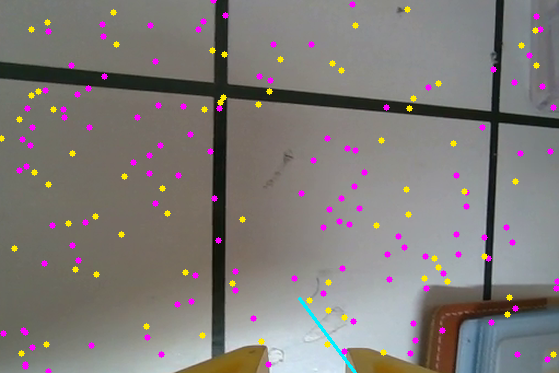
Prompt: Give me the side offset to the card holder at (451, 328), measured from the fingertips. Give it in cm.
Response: 4.9 cm right, approximately.

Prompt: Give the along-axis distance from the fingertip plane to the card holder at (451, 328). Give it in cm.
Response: Something like 4.5 cm.

